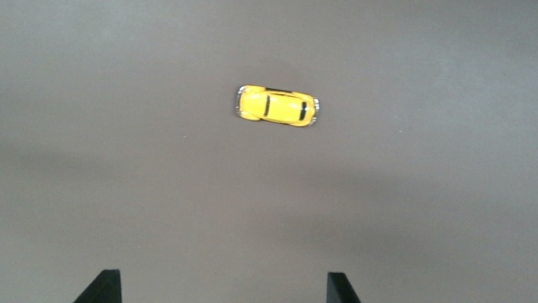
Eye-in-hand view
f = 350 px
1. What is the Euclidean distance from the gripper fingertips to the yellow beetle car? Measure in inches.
13.6
